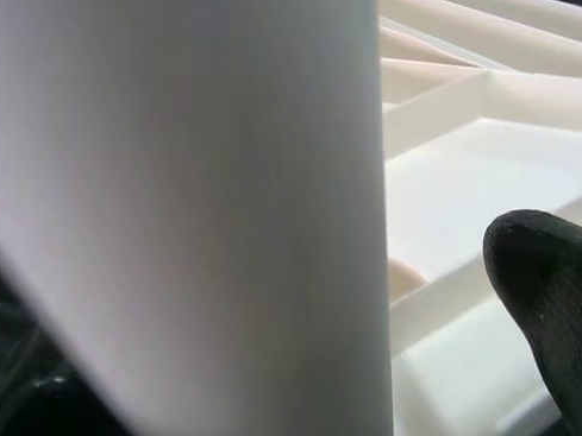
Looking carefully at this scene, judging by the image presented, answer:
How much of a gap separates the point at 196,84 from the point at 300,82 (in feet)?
0.046

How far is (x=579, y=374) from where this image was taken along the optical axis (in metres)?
0.070

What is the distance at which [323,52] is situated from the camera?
0.064 m

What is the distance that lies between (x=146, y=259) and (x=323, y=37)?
0.120 ft

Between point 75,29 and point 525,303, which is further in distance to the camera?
point 525,303

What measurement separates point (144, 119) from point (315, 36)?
0.97 inches

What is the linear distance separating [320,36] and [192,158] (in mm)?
24

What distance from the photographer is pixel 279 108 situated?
0.200 ft

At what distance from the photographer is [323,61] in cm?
6.5

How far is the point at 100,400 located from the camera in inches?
2.46

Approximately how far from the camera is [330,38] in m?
0.065

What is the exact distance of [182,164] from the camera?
2.25 inches

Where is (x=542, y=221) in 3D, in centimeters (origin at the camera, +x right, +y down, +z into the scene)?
(4.4, 0.1, 8.3)

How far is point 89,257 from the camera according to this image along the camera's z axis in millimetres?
62

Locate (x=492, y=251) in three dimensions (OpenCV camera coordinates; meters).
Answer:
(0.039, 0.007, 0.094)

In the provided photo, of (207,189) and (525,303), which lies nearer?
(207,189)

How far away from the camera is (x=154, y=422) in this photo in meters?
0.064

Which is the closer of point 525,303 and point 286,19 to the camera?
point 286,19

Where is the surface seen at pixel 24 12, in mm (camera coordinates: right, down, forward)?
(-27, -21, 50)

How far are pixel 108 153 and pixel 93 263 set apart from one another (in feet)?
0.048
